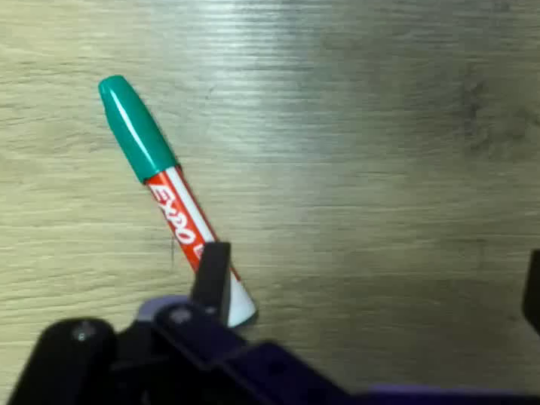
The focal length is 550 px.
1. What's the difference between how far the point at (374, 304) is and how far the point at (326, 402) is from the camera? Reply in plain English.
19.5 cm, approximately.
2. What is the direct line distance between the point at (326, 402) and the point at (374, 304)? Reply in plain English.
Estimated: 20.1 cm.
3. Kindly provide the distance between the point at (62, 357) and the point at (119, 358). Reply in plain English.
It comes to 1.3 cm.
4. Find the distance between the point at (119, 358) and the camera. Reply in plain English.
Its depth is about 11.2 cm.
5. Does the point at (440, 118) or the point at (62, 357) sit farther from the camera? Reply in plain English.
the point at (440, 118)
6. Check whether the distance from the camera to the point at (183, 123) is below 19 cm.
no
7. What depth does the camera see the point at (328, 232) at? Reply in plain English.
Roughly 27.8 cm from the viewpoint.
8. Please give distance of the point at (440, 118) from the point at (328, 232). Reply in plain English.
Estimated: 7.8 cm.
